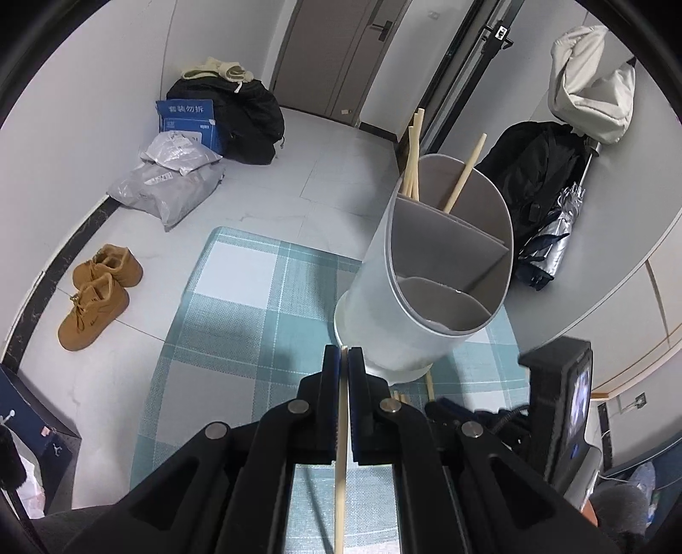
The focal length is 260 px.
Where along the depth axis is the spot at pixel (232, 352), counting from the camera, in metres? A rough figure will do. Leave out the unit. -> 0.21
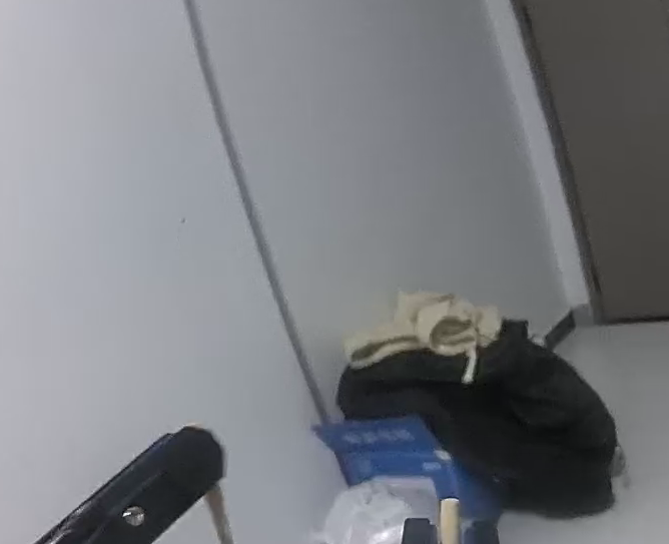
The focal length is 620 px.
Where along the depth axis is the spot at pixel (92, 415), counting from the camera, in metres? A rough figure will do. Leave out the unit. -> 0.97
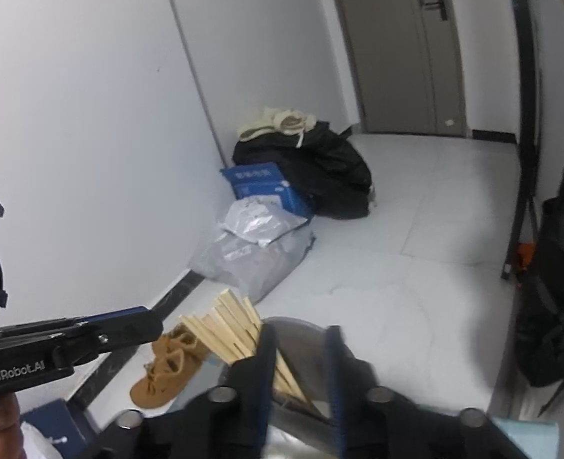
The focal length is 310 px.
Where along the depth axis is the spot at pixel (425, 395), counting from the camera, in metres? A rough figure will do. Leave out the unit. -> 0.62
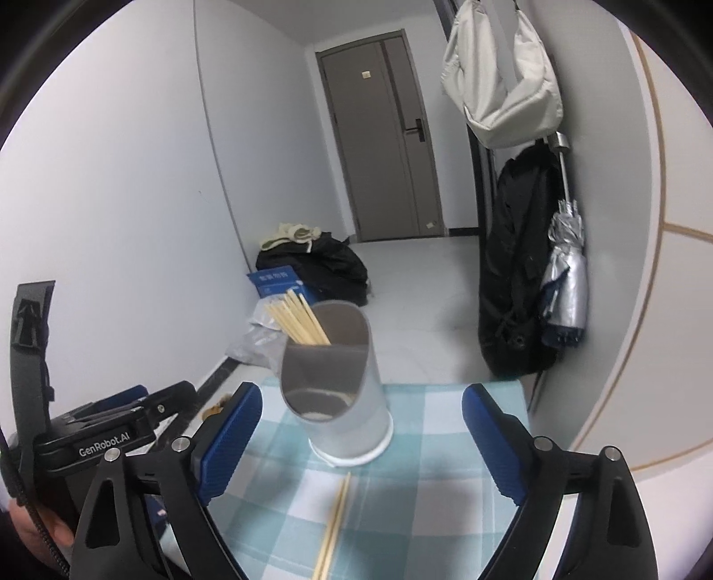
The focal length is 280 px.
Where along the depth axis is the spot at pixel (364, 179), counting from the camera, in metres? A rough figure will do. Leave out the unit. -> 2.34
